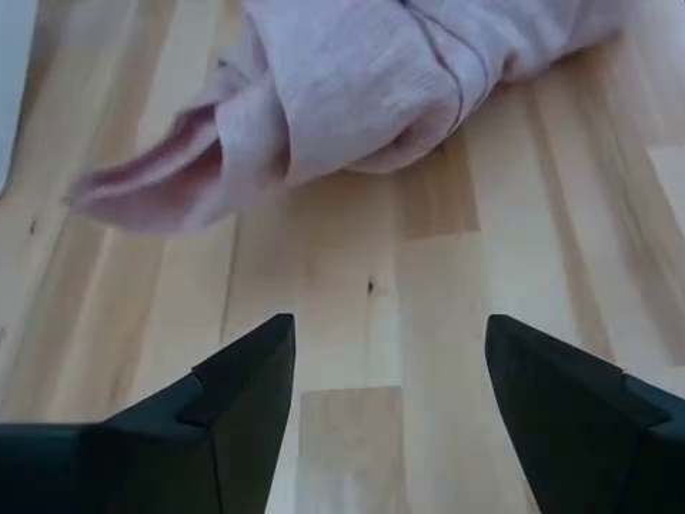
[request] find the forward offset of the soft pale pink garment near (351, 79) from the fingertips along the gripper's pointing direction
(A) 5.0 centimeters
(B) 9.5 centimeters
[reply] B
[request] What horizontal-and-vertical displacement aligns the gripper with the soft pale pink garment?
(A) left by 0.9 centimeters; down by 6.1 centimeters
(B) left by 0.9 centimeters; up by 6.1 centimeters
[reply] B
